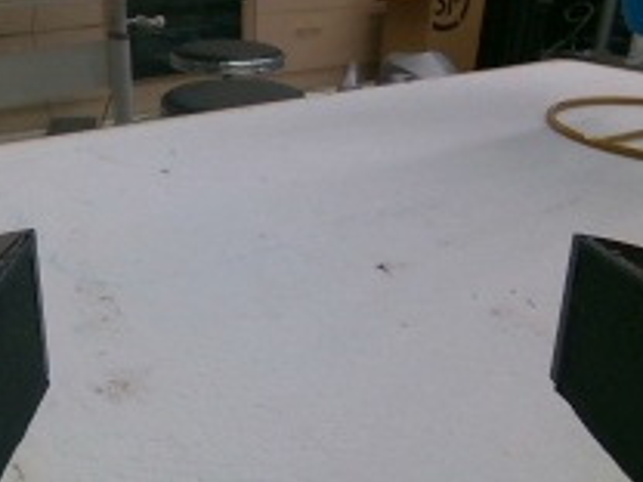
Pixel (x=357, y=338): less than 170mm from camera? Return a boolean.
false

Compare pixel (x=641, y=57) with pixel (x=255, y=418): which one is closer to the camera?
pixel (x=255, y=418)

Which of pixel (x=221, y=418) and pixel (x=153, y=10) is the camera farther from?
pixel (x=153, y=10)

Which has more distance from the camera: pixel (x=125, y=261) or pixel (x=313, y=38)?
pixel (x=313, y=38)

